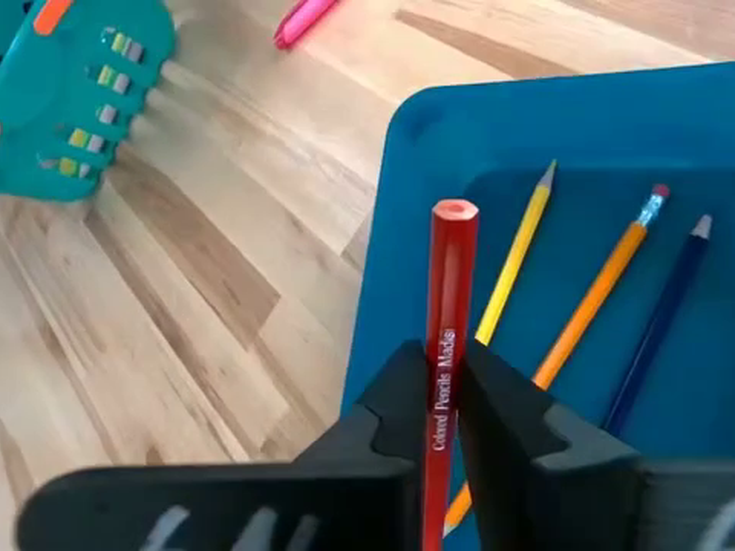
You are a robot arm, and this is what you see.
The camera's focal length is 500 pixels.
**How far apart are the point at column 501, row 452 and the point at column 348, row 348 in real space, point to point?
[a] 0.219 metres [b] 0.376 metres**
a

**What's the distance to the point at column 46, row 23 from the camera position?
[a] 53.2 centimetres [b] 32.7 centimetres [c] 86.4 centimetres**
b

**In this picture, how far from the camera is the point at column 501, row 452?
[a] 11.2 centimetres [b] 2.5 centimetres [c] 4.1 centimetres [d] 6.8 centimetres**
d

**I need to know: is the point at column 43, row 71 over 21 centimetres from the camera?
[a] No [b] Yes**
b

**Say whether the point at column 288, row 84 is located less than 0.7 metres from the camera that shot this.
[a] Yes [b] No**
a

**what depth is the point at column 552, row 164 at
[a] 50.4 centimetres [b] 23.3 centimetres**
b

